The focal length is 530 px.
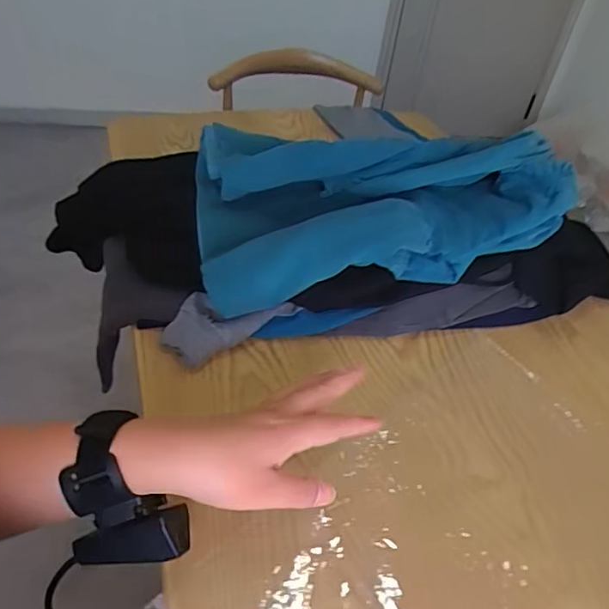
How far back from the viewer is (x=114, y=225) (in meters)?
0.608

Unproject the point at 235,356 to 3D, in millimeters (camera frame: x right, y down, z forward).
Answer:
(-68, 52, 524)

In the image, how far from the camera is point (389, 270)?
54.1 centimetres

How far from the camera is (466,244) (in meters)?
0.576

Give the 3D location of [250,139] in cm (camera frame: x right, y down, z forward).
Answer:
(-6.2, -18.8, 60.7)

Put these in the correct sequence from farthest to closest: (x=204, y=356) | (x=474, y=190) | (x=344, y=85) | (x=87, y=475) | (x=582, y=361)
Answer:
1. (x=344, y=85)
2. (x=474, y=190)
3. (x=582, y=361)
4. (x=204, y=356)
5. (x=87, y=475)

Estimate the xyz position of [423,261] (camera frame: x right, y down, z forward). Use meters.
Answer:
(0.127, -0.046, 0.568)

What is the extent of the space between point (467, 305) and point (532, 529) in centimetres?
23.8

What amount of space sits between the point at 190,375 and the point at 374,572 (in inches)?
9.26

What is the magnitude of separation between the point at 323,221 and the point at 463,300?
0.178 meters

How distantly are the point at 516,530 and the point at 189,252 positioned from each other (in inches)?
16.38

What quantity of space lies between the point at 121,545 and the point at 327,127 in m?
0.805

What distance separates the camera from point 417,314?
0.563 metres

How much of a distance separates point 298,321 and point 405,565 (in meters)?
0.250

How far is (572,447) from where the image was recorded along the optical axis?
1.534 ft

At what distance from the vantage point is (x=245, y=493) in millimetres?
328

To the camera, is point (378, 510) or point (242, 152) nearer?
point (378, 510)

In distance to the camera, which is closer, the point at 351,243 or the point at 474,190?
the point at 351,243

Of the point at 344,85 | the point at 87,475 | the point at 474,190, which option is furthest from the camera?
the point at 344,85

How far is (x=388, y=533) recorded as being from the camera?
394mm

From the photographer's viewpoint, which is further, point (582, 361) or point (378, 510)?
point (582, 361)

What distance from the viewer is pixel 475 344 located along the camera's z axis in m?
0.559

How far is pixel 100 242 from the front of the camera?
0.638 m
